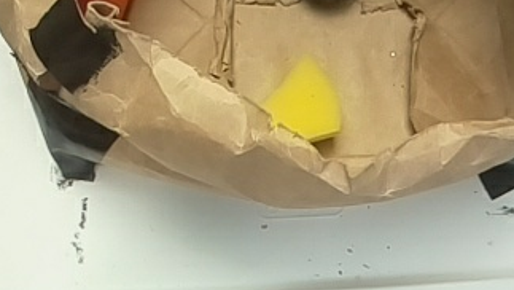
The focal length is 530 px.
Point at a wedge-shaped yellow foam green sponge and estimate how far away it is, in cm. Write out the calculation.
Position in the image: (306, 102)
Edges: (282, 82), (339, 130)
Size in pixels = sqrt((339 - 282)^2 + (130 - 82)^2) = 75 px
Physical size: about 3.9 cm
Depth = focal length * physical size / size in pixels = 530 * 3.9 / 75 = 27.6 cm
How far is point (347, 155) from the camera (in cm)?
29.4
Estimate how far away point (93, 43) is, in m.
0.19
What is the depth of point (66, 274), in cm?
29.1
